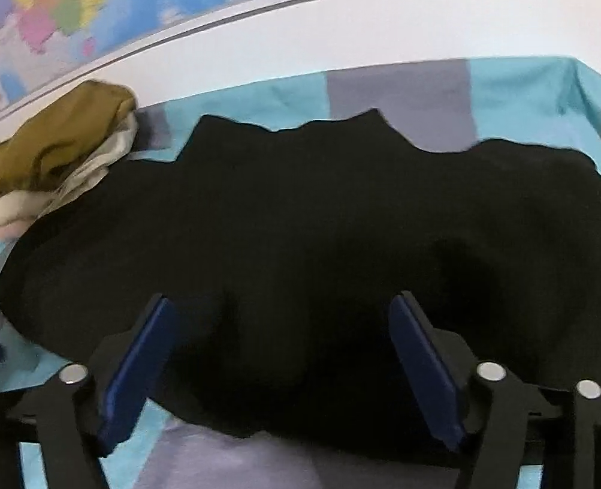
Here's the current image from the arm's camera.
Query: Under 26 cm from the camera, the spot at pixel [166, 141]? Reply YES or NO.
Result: NO
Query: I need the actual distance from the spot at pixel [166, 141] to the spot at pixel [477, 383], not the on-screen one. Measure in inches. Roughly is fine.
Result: Around 22 in
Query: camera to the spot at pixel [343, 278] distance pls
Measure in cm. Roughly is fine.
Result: Around 17 cm
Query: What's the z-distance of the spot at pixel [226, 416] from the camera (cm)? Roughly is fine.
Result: Around 16 cm
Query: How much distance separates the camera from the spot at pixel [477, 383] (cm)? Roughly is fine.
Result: Around 7 cm
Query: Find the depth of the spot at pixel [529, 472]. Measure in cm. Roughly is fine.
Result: Around 12 cm
